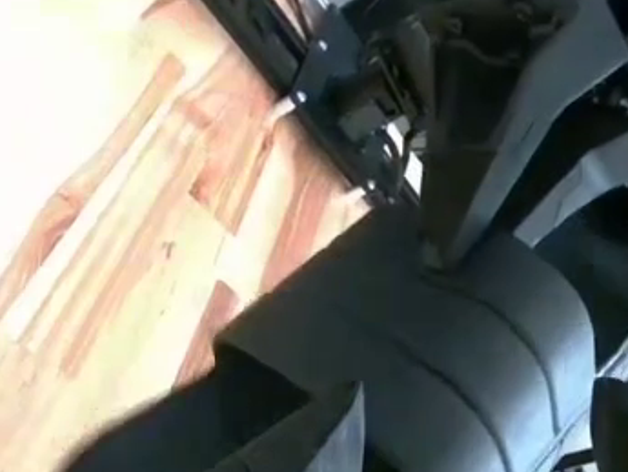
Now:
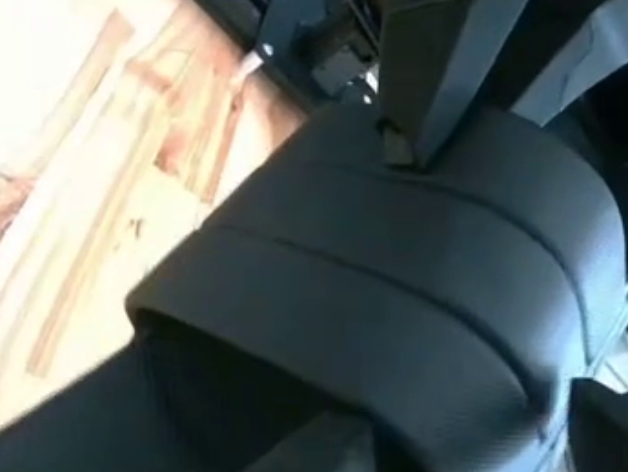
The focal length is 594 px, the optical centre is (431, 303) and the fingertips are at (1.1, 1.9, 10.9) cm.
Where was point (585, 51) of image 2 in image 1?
[575, 184]
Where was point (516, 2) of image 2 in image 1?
[526, 153]
